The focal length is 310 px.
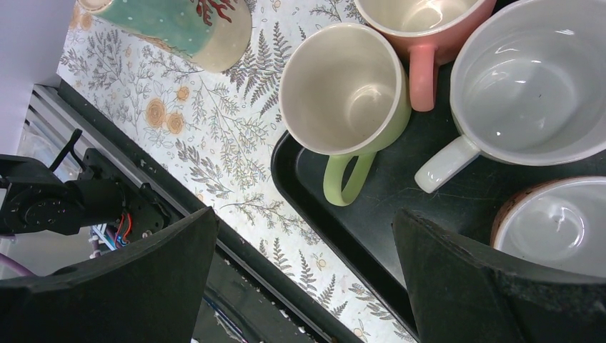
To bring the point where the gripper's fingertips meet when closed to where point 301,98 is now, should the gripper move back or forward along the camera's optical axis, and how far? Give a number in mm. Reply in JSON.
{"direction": "forward", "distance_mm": 75}

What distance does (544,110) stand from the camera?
22.4 cm

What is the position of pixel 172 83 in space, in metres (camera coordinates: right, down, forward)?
(-0.173, -0.118, 0.399)

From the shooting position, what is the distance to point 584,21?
0.162 meters

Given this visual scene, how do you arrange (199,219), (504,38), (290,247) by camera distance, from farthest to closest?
(290,247), (504,38), (199,219)

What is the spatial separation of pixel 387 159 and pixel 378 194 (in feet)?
0.108

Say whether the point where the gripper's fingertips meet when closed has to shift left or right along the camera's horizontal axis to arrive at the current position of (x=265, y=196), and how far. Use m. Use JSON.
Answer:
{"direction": "left", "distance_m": 0.044}

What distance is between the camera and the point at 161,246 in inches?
3.71

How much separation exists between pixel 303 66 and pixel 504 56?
148mm

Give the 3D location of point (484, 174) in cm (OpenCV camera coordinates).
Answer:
(14.3, -0.1, 24.6)

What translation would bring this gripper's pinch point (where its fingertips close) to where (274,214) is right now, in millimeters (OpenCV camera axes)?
(-33, 24, 186)

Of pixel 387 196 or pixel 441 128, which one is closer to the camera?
pixel 441 128

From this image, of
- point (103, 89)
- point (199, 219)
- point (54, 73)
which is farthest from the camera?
point (54, 73)

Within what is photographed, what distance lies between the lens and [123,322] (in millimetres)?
74

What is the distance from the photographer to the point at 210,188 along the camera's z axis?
375 mm

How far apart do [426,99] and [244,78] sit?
0.735 feet

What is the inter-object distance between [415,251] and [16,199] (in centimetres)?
38.4

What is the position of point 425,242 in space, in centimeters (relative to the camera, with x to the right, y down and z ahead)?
(4.2, 2.4, 10.8)

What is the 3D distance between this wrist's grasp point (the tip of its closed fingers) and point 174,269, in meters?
0.065

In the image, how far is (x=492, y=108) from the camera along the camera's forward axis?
0.241 meters

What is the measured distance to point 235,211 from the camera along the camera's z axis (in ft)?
1.177

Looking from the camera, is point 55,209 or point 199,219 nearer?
point 199,219

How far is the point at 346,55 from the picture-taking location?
0.223 m

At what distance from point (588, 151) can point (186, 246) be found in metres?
0.188

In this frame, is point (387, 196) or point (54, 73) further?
point (54, 73)

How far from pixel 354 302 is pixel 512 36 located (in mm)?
250

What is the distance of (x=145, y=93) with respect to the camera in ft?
1.386
